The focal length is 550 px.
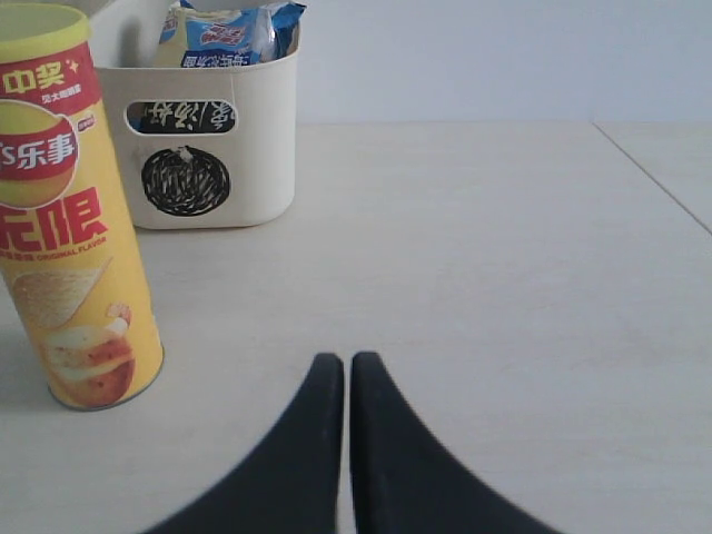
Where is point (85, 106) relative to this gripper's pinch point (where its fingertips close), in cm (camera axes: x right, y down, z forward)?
(-11.5, -9.2, 11.7)

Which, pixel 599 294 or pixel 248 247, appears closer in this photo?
pixel 599 294

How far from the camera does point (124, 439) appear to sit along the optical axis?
302 mm

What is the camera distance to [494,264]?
0.437 m

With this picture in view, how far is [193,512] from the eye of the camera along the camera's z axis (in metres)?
0.062

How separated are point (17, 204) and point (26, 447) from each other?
0.142 m

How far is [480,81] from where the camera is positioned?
25.33 inches

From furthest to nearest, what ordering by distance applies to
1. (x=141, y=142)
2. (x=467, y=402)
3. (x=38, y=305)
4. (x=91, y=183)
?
(x=141, y=142) > (x=467, y=402) > (x=38, y=305) > (x=91, y=183)

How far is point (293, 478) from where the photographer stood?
0.071m

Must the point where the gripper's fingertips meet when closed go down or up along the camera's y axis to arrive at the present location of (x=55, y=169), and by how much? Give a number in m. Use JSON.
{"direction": "up", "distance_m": 0.064}

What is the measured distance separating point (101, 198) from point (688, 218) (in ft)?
1.586

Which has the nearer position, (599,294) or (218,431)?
(218,431)

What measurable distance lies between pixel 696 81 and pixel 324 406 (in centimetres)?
73.0

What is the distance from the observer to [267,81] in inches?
15.64

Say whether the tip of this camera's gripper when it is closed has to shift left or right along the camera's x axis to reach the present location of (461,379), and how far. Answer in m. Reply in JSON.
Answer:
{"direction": "right", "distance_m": 0.066}

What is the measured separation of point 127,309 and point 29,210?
3.04 inches

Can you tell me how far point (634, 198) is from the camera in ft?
1.731

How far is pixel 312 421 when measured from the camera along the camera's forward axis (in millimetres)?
86

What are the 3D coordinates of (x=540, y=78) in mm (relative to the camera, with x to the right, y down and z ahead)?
(216, -194, 644)

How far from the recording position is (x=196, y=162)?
42.4 centimetres

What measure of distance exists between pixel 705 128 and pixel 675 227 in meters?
0.264

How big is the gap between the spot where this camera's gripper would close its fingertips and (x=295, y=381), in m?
0.225

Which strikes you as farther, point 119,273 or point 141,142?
point 141,142

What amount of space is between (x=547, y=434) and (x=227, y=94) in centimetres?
30.2

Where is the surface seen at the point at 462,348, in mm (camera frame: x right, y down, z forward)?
(71, 68, 361)

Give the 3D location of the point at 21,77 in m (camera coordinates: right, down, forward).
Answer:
(-0.128, -0.065, 0.213)

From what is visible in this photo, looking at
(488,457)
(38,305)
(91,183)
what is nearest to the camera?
(91,183)
